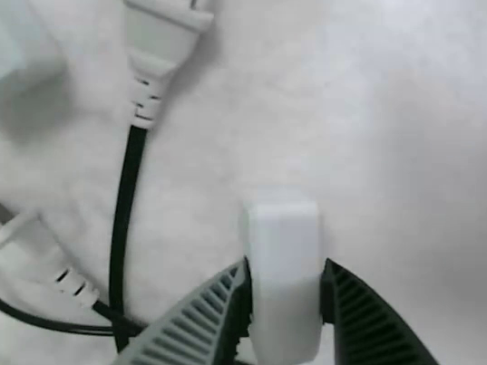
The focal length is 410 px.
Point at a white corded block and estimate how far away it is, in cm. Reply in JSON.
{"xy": [279, 219], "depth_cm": 11.1}
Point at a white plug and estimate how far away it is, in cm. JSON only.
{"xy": [164, 27], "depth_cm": 10.8}
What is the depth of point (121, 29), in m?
0.108
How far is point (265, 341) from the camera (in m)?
0.123
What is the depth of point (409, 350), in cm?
9.1
